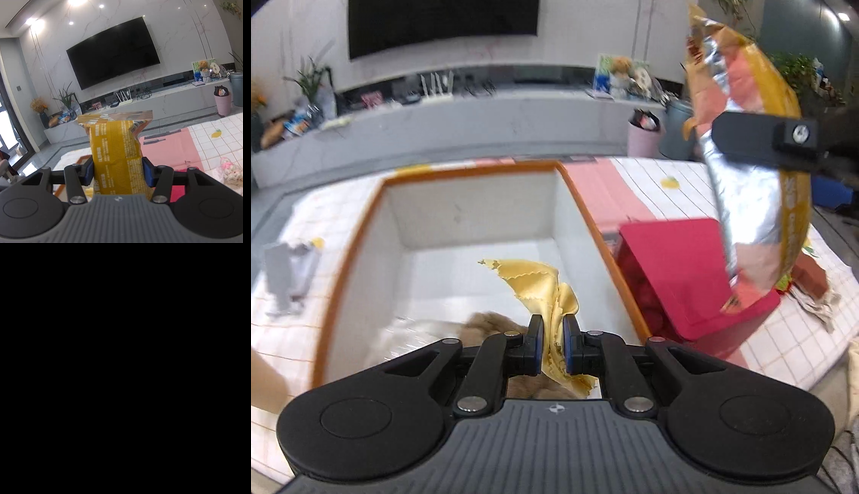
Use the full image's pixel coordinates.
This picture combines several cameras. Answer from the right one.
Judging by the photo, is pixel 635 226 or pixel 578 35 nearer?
pixel 635 226

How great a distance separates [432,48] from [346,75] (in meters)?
0.638

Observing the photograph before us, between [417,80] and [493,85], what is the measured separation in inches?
20.23

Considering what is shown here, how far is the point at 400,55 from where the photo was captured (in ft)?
4.112

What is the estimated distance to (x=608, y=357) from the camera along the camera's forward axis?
8.5 centimetres

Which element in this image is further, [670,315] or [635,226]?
[635,226]

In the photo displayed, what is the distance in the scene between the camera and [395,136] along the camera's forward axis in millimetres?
1410

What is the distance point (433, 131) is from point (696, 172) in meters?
1.460

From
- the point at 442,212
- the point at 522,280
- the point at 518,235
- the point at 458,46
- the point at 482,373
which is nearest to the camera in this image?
the point at 482,373

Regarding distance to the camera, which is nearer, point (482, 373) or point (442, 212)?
point (482, 373)

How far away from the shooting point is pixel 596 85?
1.683 m

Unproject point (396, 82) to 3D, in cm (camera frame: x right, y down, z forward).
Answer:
(-104.7, -111.7, 137.3)

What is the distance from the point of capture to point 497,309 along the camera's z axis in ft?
0.997

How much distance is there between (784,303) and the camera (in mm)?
338

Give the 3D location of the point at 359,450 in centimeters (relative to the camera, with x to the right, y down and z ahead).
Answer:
(-4.1, 4.1, 3.7)

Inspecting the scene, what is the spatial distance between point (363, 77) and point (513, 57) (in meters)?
1.014

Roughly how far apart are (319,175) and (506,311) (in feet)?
6.352

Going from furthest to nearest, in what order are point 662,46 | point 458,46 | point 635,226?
point 662,46
point 458,46
point 635,226

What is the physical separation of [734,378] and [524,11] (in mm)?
1855

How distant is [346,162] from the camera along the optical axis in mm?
1399

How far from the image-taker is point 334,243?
35.4 centimetres

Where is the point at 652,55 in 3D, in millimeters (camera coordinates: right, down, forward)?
(676, -1415, 1585)

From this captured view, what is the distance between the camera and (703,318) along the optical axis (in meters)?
0.175
